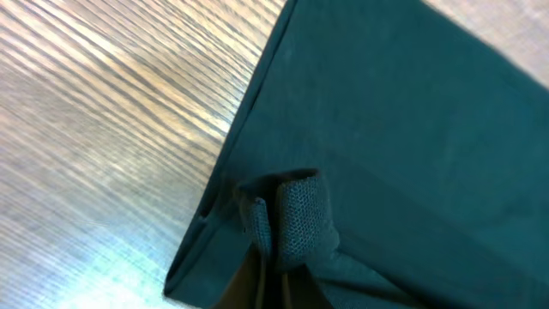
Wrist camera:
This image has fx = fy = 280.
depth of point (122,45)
The camera is 6.4 inches from point (122,45).

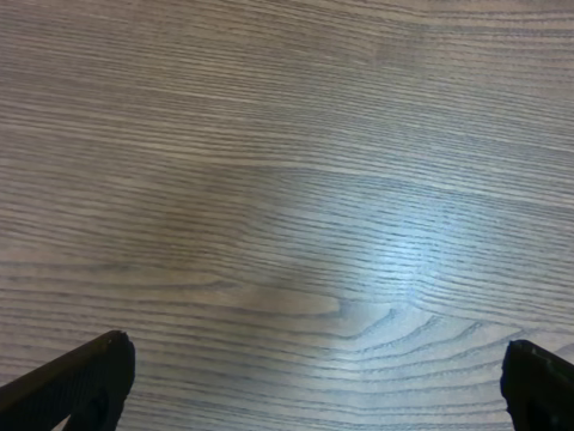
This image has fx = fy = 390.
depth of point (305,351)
The camera is 10.5 inches from point (305,351).

